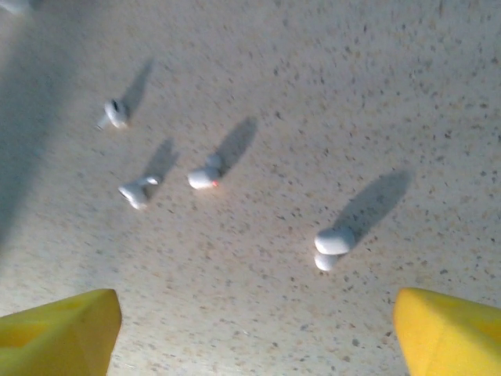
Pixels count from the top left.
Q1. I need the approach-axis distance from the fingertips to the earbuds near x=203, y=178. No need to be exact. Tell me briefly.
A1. It's 12 cm.

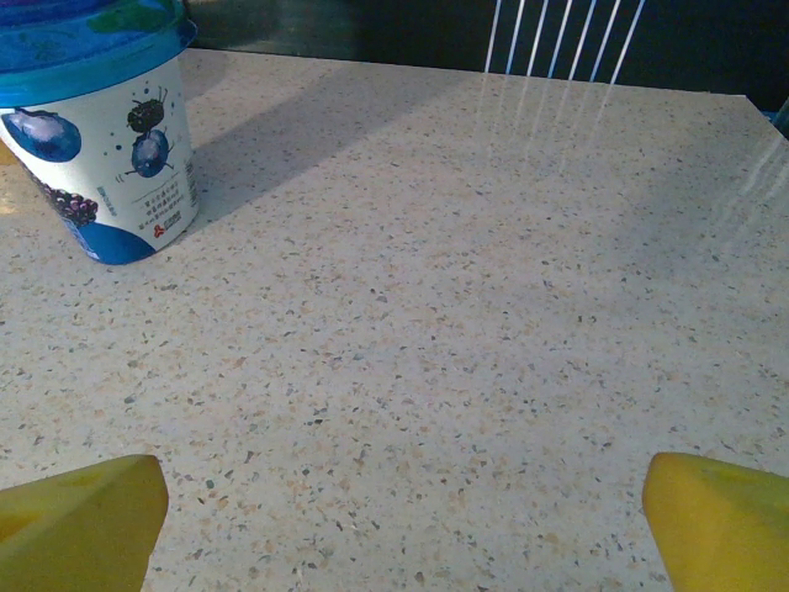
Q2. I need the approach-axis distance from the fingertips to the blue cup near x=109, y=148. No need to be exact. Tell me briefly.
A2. It's 13 cm.

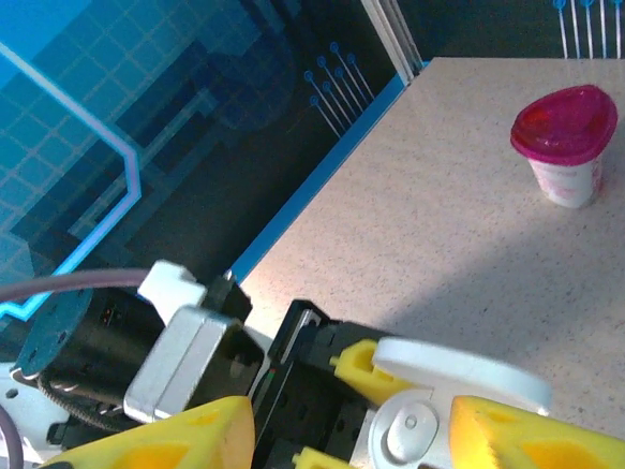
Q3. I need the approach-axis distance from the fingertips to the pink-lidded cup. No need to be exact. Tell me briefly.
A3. It's 35 cm.

